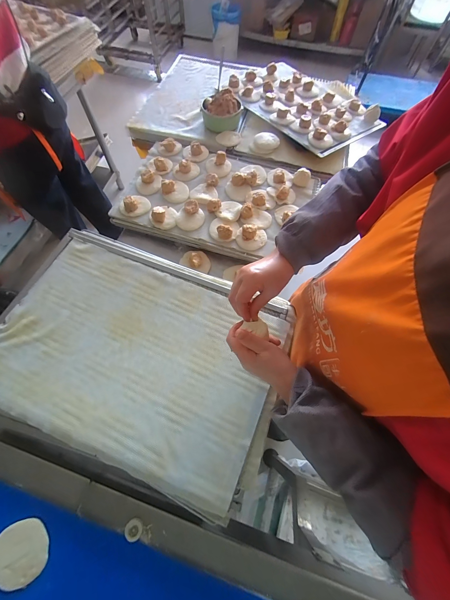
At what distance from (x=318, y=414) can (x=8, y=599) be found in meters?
0.578

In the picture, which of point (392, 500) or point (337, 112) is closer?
point (392, 500)

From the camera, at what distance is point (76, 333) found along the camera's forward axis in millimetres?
533

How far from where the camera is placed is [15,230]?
5.197 ft

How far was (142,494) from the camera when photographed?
18.96 inches

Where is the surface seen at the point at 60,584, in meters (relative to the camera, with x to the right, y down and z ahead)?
(-0.278, 0.481, 0.408)

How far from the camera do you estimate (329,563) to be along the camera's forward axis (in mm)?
493

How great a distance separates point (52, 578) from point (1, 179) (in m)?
1.230

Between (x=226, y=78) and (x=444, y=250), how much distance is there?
127.3 cm

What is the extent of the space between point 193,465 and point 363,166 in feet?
1.890

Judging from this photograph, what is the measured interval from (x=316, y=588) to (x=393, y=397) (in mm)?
473

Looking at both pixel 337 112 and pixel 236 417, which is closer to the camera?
pixel 236 417

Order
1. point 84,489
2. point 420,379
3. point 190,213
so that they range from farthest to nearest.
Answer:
point 190,213 → point 84,489 → point 420,379

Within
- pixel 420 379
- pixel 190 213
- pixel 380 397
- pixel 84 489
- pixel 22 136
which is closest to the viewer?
pixel 420 379

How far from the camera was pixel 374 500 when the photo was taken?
0.866 ft

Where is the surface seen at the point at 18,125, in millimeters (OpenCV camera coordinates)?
(-691, -582, 807)

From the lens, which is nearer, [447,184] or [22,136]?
[447,184]

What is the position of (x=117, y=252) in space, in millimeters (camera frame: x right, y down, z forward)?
(-275, -121, 618)

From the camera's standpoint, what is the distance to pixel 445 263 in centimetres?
17.6

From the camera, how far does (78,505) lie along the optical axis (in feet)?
1.506

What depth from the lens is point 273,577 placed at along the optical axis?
427 mm

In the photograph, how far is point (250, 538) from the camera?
46.8cm

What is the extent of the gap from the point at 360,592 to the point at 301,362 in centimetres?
43.4
